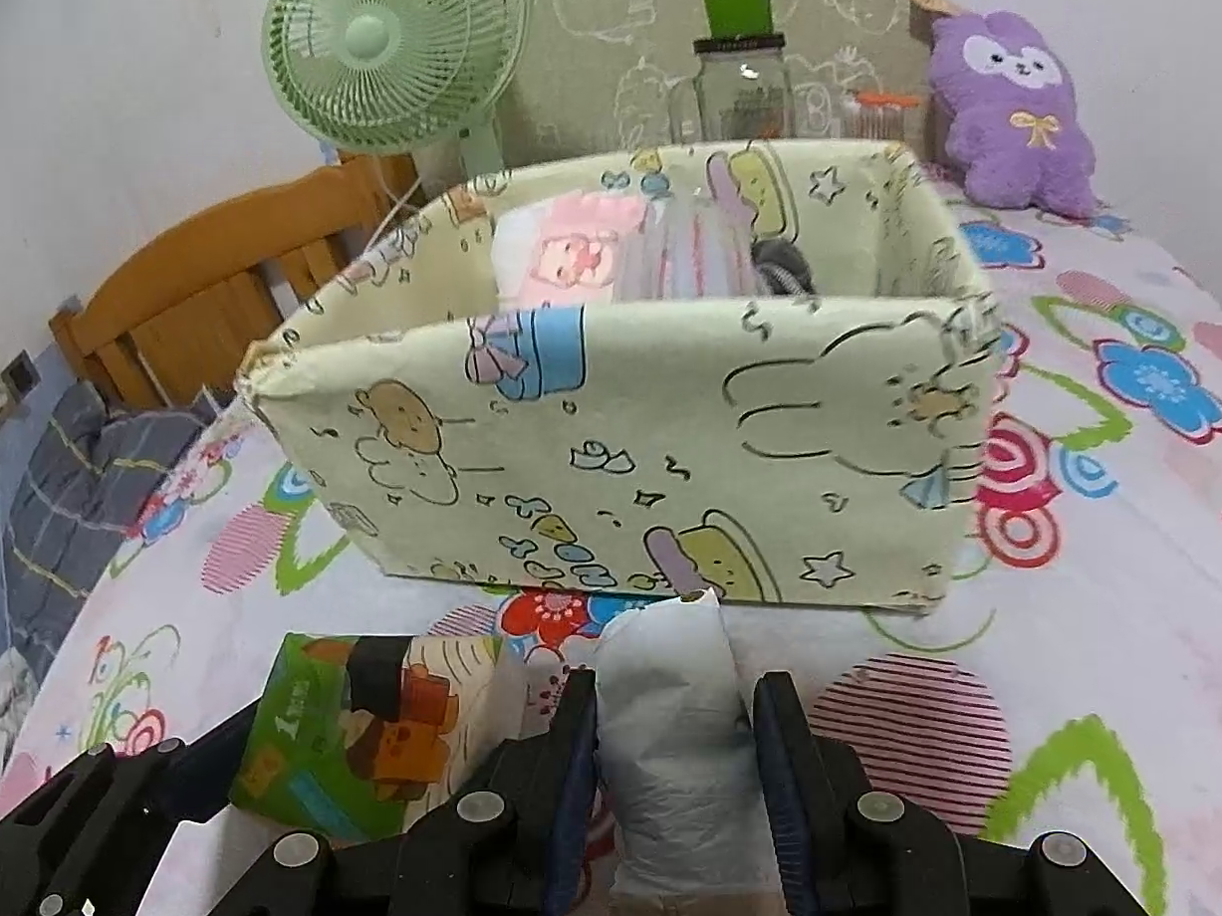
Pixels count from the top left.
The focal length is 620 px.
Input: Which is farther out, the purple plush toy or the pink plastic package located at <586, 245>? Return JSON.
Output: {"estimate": "purple plush toy"}
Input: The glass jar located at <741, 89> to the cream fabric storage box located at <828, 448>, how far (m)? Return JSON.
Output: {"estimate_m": 0.395}
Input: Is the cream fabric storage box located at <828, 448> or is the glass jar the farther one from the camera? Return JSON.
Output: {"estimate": "glass jar"}
